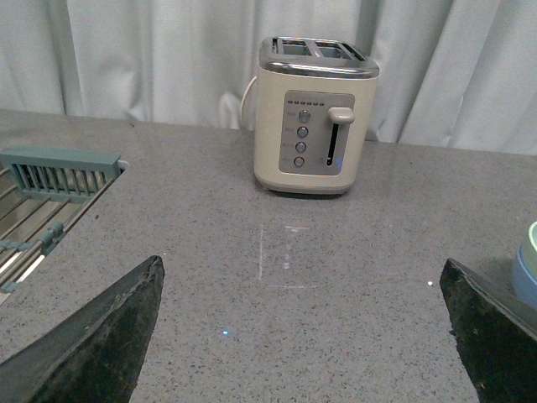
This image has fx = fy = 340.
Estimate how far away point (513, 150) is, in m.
0.690
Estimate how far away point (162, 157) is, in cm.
59.3
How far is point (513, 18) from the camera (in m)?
0.561
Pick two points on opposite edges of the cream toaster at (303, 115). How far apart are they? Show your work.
True span ≈ 14.4 cm
Endpoints: (256, 112), (367, 120)
Span in pixels = sqrt((367 - 256)^2 + (120 - 112)^2) = 111 px
